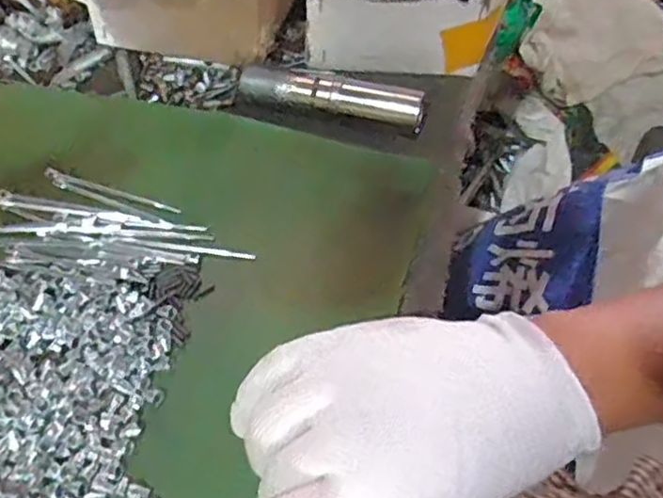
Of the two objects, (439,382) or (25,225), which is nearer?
(439,382)

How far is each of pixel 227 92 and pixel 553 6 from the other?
705 millimetres

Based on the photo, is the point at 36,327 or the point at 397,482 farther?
the point at 36,327

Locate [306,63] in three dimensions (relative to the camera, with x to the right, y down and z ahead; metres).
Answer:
(-0.018, -0.132, 0.475)

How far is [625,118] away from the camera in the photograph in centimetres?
102.4

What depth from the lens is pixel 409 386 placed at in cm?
24.1

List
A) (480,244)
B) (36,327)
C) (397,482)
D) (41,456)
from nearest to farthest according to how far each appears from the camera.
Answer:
(397,482), (41,456), (36,327), (480,244)

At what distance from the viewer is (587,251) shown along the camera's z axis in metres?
0.594

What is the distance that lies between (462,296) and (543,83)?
1.445ft

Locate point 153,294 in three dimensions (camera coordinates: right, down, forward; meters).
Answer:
(-0.097, 0.025, 0.363)

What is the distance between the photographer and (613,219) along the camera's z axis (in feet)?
2.276

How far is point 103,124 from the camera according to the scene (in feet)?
1.446

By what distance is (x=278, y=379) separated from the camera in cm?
25.2

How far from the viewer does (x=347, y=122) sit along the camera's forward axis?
446 mm

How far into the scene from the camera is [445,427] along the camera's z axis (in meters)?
0.236

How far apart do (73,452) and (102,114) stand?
0.751 ft

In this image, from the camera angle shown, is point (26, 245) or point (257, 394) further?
point (26, 245)

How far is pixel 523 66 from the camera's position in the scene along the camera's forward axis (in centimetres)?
92.6

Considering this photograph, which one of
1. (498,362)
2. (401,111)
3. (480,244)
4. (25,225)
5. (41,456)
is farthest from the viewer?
(480,244)

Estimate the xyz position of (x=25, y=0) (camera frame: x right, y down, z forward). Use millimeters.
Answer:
(-226, -184, 482)

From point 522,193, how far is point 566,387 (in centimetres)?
67.4

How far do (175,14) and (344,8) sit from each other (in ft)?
0.369
